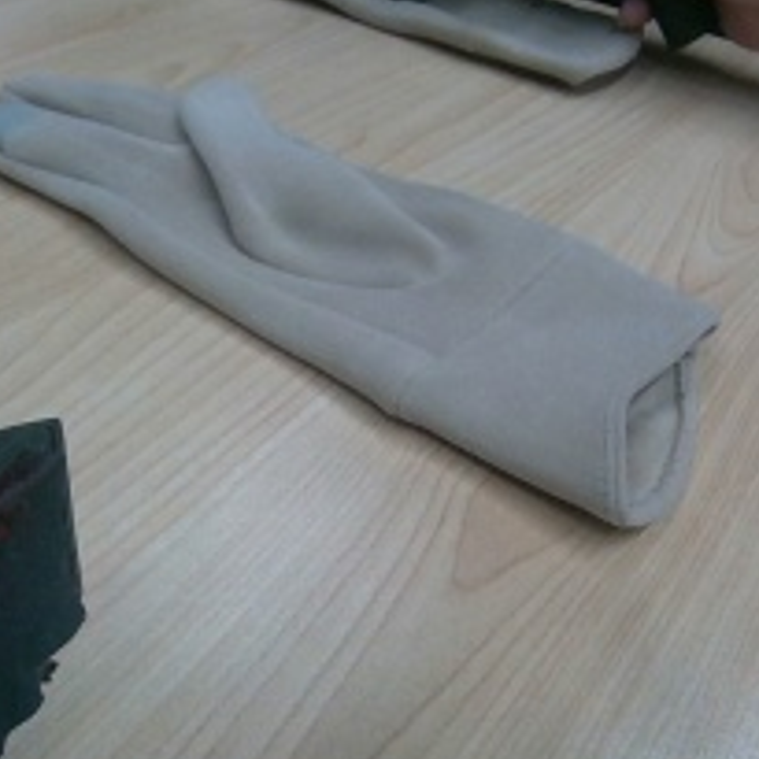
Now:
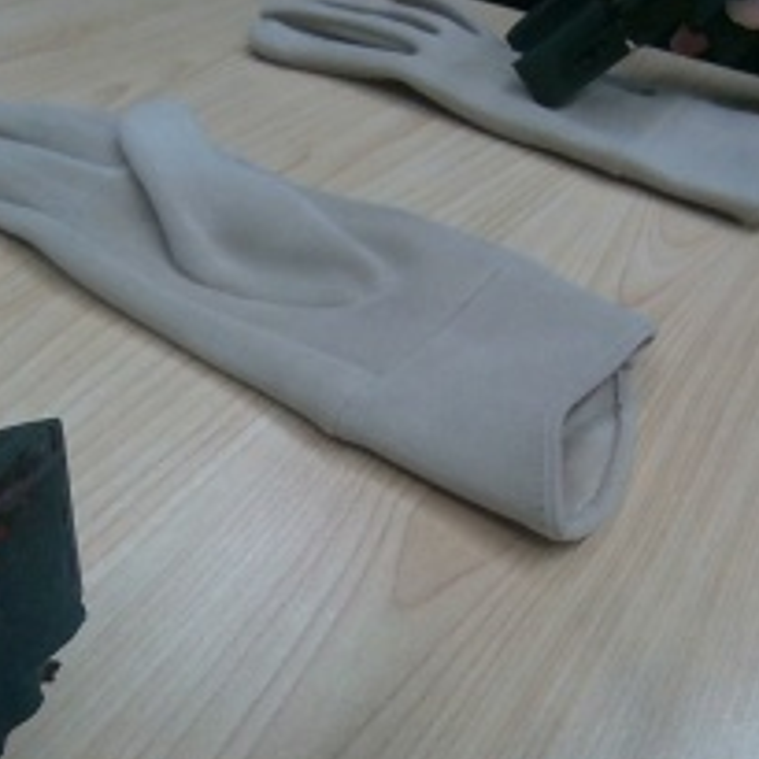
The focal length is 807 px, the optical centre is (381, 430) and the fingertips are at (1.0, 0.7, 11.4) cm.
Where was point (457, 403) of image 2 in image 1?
[519, 386]
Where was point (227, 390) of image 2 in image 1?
[287, 368]
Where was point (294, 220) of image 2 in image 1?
[354, 200]
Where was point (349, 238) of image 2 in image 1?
[409, 220]
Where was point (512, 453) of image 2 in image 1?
[575, 438]
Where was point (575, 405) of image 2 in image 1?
[638, 392]
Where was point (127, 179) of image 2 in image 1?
[189, 156]
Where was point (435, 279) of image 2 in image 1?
[495, 262]
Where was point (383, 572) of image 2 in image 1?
[443, 552]
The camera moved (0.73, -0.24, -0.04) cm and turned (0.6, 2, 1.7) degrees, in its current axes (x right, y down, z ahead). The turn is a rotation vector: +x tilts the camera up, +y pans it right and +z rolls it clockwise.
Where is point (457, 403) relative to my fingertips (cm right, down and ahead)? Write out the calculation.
Same point in image 1: (519, 386)
Lens distortion: small
Without the rotation = (519, 386) rotated by (-0.6, -2, -1.7) degrees = (489, 391)
Parallax in x = 489 - 457 = 32 px
Pixels from centre = 489 - 381 = 108 px
Depth = (focal length * move right - pixels from centre * move ahead) / parallax = (807 * 0.73 - 108 * (-0.04)) / 32 = (589.11 - (-4.32)) / 32 = 593.43 / 32 = 18.5 cm
Right of the camera = (x - centre x) * depth / focal length = (457 - 381) * 18.5 / 807 = 1.7 cm
Down from the camera = (y - centre y) * depth / focal length = (403 - 430) * 18.5 / 807 = -0.6 cm
Offset = (right, down, depth) - fingertips = (1.7, -0.6, 18.5) - (1.0, 0.7, 11.4) = (0.7, -1.3, 7.1) cm
Between the fingers? no
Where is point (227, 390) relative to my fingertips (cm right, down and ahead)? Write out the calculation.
Same point in image 1: (287, 368)
Lens distortion: small
Without the rotation = (287, 368) rotated by (-0.6, -2, -1.7) degrees = (257, 379)
Parallax in x = 257 - 227 = 30 px
Pixels from centre = 257 - 381 = -124 px
Depth = (focal length * move right - pixels from centre * move ahead) / parallax = (807 * 0.73 - (-124) * (-0.04)) / 30 = (589.11 - 4.96) / 30 = 584.15 / 30 = 19.5 cm
Right of the camera = (x - centre x) * depth / focal length = (227 - 381) * 19.5 / 807 = -3.7 cm
Down from the camera = (y - centre y) * depth / focal length = (390 - 430) * 19.5 / 807 = -1.0 cm
Offset = (right, down, depth) - fingertips = (-3.7, -1.0, 19.5) - (1.0, 0.7, 11.4) = (-4.7, -1.7, 8.1) cm
Between the fingers? no
